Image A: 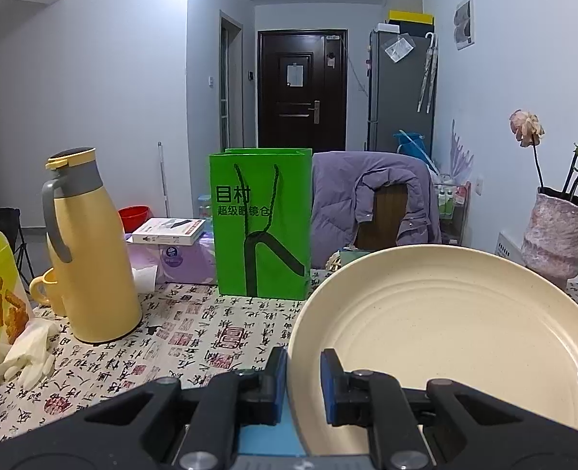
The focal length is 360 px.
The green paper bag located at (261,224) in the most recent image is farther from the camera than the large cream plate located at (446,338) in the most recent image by 46.2 centimeters.
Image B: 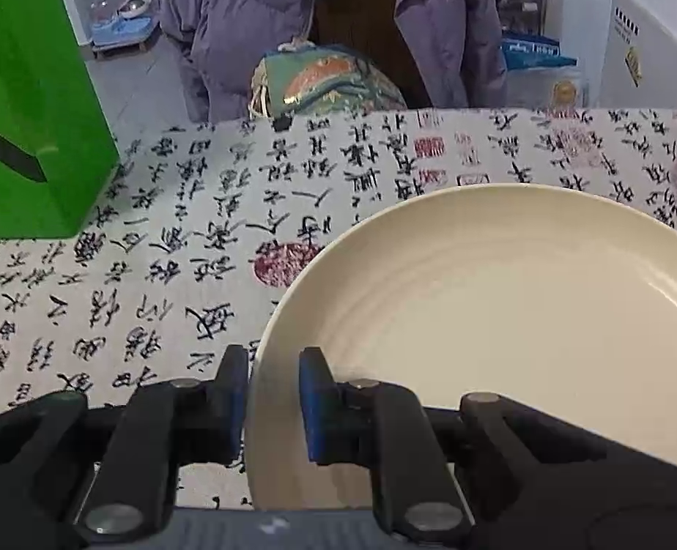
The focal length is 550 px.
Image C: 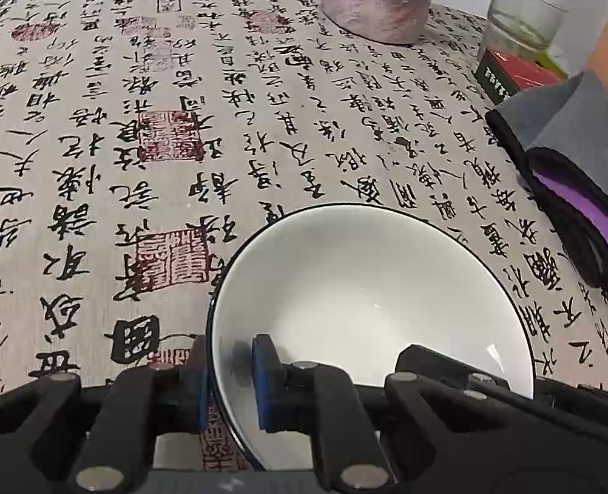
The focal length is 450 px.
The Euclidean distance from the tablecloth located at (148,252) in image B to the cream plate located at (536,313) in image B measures 25.6 centimeters.
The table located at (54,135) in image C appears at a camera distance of 24.5 centimeters.
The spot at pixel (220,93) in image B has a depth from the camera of 96.7 centimeters.
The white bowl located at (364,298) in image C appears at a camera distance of 18.8 centimeters.
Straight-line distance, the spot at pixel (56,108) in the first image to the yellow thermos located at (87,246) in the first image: 329.8 centimeters.
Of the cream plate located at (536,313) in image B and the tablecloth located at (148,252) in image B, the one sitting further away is the tablecloth.
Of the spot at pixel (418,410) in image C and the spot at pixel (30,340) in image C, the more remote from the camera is the spot at pixel (30,340) in image C.
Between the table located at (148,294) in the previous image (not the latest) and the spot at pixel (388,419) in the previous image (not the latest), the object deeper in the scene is the table located at (148,294) in the previous image (not the latest).
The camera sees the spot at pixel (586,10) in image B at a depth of 131.5 centimeters.
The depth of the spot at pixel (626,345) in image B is 19.7 centimeters.
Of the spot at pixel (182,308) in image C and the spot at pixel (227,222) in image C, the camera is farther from the spot at pixel (227,222) in image C.
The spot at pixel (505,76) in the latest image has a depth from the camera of 38.8 centimeters.
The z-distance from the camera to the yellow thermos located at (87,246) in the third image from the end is 50.4 centimeters.
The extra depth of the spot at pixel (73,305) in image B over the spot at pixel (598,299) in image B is 11.5 centimeters.
